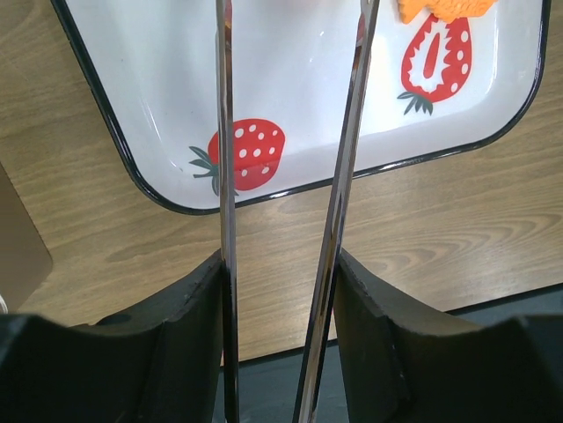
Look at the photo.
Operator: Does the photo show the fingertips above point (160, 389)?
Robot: yes
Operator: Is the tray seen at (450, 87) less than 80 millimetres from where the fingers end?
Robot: no
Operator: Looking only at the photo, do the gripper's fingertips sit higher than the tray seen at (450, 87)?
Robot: no
